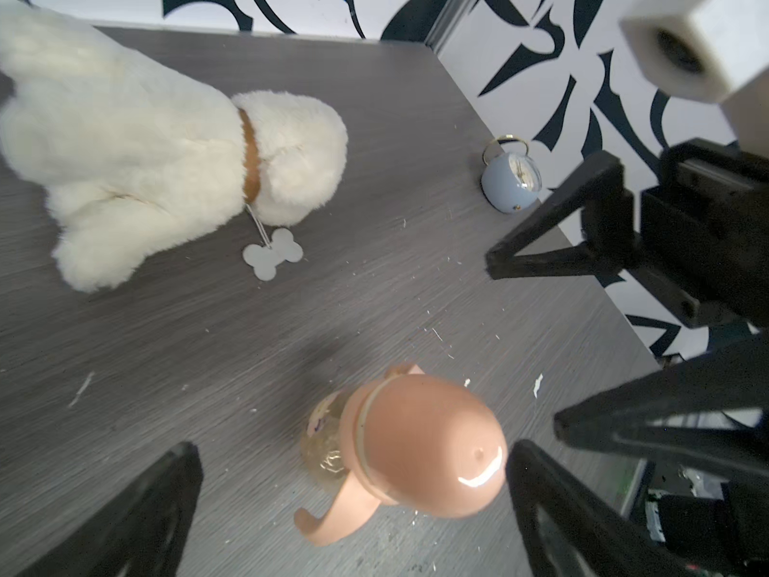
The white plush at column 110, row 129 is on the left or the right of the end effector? Left!
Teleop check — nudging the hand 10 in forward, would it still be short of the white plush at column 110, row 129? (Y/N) N
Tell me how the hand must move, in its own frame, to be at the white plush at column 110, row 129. Left: 5.1 in / up: 3.0 in / forward: 5.0 in
